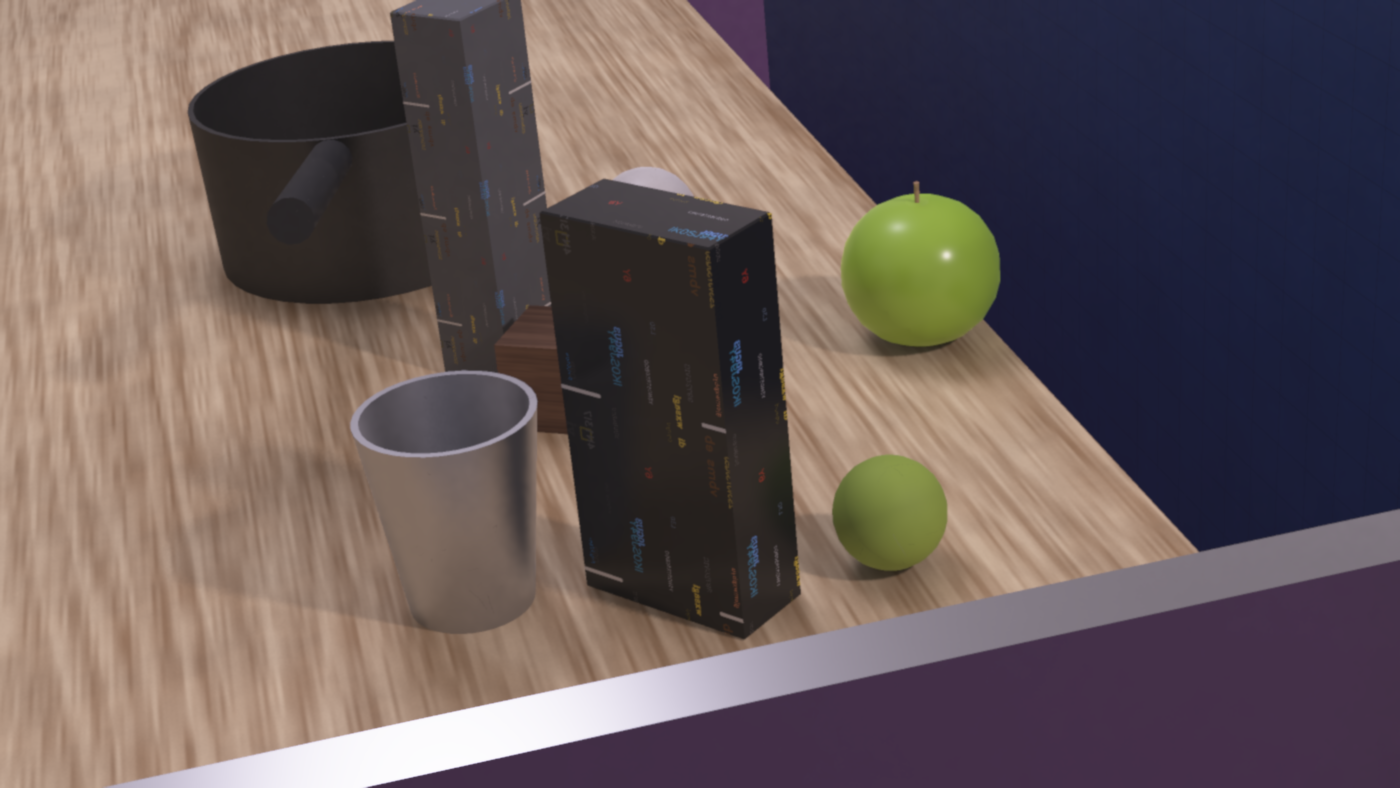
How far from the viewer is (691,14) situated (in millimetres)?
1623

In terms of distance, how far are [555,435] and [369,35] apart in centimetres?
69.7

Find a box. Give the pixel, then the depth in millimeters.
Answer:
(474,168), 1036 millimeters

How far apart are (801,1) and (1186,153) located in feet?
3.37

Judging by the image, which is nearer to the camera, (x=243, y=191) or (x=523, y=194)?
(x=523, y=194)

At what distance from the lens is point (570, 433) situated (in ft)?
2.88

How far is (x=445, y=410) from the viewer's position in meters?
0.91

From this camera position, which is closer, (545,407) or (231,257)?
(545,407)

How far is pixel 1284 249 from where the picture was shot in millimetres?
1472

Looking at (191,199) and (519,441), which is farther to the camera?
(191,199)

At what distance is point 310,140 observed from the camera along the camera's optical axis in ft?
3.79

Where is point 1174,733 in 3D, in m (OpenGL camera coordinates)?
(0.109, -0.078, -0.503)

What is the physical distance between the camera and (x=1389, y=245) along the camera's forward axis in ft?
4.38

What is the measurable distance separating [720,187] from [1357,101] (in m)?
0.40

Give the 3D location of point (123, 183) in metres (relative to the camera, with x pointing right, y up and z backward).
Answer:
(-0.368, 0.134, -1.401)

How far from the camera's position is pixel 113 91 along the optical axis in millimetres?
1577

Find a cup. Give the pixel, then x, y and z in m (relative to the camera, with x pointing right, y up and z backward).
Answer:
(456, 496), at (-0.094, -0.040, -0.850)

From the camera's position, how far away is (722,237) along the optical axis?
2.619 feet

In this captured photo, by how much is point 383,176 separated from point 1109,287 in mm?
798
